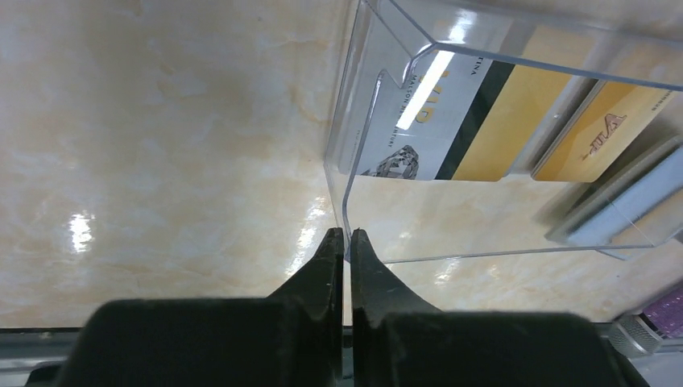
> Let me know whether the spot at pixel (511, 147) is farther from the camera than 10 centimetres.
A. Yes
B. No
A
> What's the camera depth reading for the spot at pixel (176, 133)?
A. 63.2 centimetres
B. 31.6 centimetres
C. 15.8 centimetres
C
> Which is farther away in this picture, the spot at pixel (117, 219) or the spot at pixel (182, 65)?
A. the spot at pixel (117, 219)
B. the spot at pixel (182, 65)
A
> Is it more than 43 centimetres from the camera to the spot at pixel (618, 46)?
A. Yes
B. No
B
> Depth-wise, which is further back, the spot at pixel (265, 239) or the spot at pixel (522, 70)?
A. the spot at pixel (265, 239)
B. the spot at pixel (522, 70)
A
